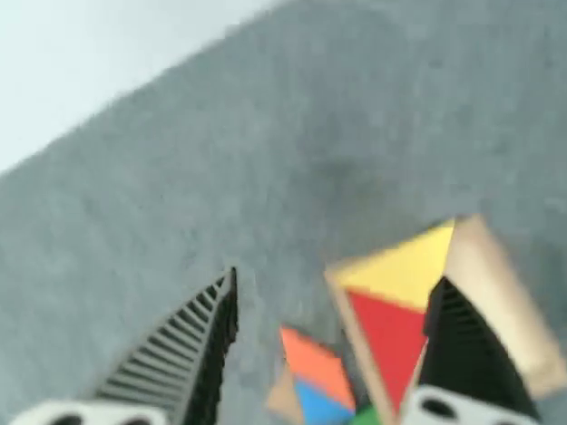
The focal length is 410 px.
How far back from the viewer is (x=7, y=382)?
316 mm

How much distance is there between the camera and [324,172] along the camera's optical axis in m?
0.32

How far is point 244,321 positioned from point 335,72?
0.699ft

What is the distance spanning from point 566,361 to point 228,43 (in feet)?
1.16

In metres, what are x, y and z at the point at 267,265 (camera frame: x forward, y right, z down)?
(0.310, -0.012, 0.040)

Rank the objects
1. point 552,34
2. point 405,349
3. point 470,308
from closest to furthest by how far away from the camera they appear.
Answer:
1. point 470,308
2. point 405,349
3. point 552,34

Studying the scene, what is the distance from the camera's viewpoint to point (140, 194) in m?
0.34

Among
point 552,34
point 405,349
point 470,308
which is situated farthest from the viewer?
point 552,34

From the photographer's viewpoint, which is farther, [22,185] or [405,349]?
[22,185]

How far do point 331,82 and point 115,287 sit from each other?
24.0cm

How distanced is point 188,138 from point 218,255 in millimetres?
105

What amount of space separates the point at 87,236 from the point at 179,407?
299 millimetres

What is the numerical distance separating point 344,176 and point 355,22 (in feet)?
0.45

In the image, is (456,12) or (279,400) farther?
(456,12)

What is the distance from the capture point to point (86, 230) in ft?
1.11

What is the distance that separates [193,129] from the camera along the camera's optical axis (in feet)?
1.14

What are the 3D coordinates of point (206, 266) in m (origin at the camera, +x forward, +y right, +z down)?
(0.316, -0.060, 0.042)

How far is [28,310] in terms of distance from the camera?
32.9cm

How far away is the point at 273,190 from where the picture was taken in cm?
32.4

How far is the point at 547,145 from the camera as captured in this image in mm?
303

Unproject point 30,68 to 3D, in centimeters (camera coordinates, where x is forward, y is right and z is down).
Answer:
(30.9, -19.1, -10.9)

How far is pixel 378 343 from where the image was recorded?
0.28 meters
